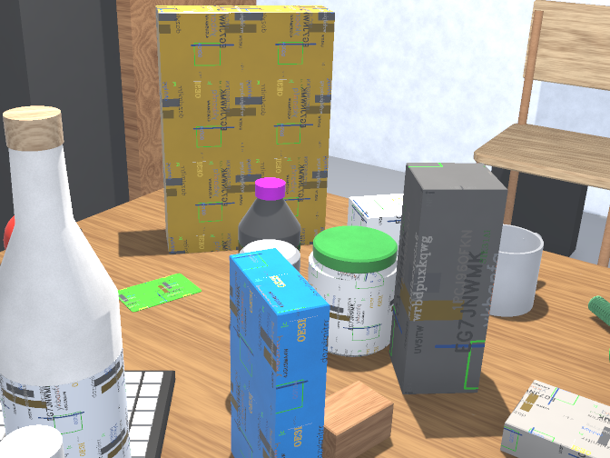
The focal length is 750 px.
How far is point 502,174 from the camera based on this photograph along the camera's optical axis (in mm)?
2632

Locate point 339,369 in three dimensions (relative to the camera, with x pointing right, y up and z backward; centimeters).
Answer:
(3.3, -13.5, -72.0)

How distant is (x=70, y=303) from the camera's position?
423 millimetres

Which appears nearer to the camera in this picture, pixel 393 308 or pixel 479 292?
pixel 479 292

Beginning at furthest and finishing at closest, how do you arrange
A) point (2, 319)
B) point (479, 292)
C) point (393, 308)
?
1. point (393, 308)
2. point (479, 292)
3. point (2, 319)

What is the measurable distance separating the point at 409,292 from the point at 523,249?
0.859 ft

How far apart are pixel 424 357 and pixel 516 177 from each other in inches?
77.55

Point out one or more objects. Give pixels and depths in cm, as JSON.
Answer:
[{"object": "card", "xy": [157, 292], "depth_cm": 84.6}, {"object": "box", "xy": [445, 275], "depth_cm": 63.9}, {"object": "block", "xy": [355, 421], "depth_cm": 59.2}]

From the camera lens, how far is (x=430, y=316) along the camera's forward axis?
2.146 ft

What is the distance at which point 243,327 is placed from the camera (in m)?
0.53

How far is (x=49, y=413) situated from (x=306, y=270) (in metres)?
0.50

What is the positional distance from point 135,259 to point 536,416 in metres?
0.52

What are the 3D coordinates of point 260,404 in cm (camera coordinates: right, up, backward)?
(-3.1, -12.2, -51.9)

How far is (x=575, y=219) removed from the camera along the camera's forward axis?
2.54 metres

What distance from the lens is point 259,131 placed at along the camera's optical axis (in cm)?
89.9

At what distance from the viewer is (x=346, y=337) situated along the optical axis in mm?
725

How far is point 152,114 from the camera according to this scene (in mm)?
1933

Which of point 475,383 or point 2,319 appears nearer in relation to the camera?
point 2,319
